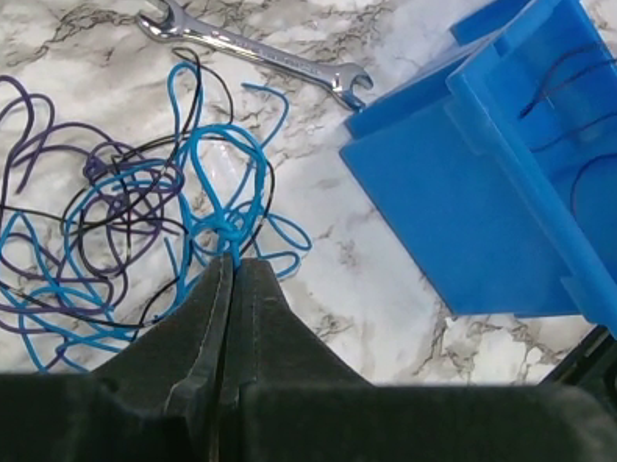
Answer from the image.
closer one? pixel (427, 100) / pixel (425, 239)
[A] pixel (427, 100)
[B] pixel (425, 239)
A
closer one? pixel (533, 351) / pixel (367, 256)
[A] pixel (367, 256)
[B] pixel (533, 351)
A
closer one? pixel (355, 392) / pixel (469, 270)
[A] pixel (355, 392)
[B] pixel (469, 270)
A
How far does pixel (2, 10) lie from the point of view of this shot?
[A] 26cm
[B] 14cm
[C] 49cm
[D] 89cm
A
